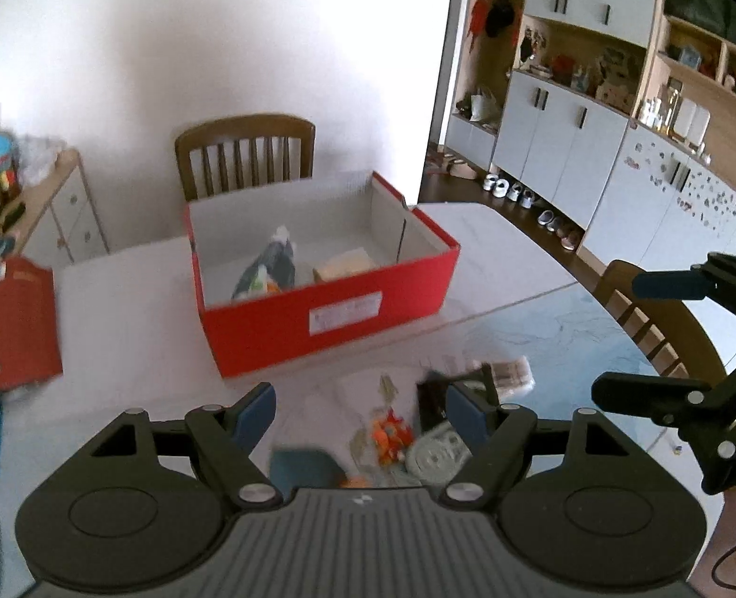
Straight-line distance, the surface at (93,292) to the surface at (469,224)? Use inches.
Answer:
25.8 in
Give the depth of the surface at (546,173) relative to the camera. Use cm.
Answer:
208.6 cm
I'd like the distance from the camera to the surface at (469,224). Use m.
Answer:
0.636 m
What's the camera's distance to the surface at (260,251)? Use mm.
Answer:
507 mm
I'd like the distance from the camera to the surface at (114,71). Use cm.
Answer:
67.1 cm
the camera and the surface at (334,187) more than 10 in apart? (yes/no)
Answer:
Yes
